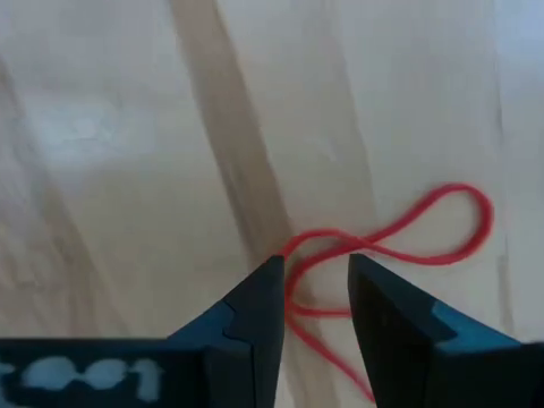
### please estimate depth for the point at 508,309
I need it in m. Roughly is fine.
0.13 meters

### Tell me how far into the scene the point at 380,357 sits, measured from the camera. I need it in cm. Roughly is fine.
8 centimeters

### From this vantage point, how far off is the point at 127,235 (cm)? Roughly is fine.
11 centimeters

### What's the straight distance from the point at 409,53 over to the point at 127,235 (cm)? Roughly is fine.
10 centimeters

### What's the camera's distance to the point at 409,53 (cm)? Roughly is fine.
11 centimeters

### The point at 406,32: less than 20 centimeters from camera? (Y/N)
Y

